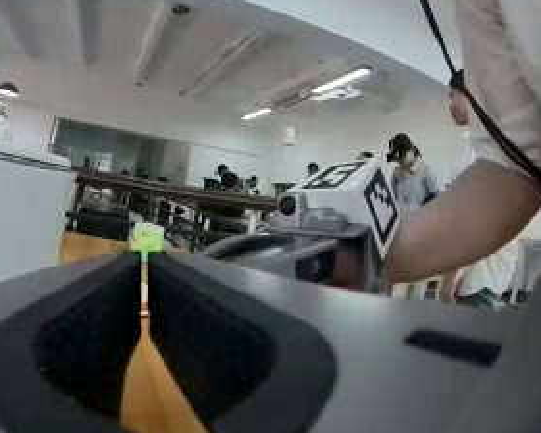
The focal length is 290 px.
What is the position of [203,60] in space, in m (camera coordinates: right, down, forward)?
(-1.097, -2.889, 4.911)

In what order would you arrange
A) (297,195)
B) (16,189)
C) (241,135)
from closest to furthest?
1. (16,189)
2. (297,195)
3. (241,135)

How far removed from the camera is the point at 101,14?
3311 millimetres

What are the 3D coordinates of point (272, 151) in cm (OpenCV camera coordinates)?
(8.4, -143.6, 674.6)

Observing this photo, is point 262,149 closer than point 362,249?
No

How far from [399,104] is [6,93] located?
24.367 feet

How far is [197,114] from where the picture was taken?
19.132ft

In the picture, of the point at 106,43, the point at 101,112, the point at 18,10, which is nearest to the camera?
the point at 18,10

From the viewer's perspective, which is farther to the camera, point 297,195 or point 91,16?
point 91,16

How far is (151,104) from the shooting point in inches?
210.19

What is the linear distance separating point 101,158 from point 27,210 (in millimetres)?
6161

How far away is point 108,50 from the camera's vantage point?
4.325 meters

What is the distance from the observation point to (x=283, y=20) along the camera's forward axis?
5.462 ft

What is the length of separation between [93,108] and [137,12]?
2350 mm

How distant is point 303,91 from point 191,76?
225.1 cm

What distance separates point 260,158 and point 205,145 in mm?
1362

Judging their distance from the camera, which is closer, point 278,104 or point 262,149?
point 278,104

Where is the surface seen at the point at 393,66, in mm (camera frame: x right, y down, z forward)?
(1087, -1112, 2314)

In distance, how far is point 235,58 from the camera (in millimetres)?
4619

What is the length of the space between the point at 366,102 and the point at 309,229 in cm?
603.3

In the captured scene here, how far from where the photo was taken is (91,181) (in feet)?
4.001

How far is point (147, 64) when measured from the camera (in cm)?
479.0

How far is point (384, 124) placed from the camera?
530.9 centimetres
